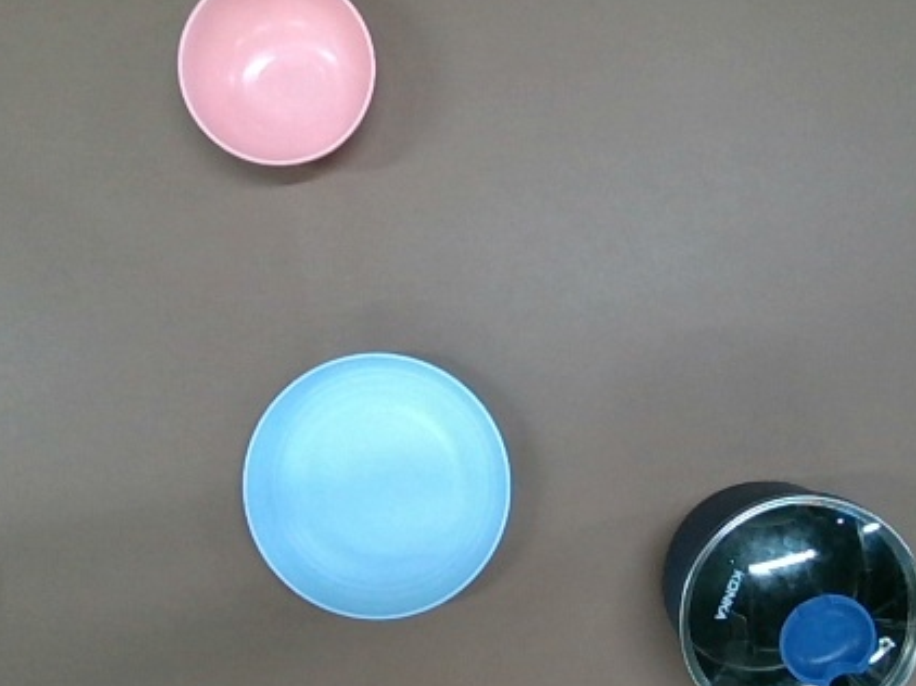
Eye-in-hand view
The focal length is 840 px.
Operator: How wide should I open the fingers to get around the blue plate, in inches? No need to be exact.
Robot: 8
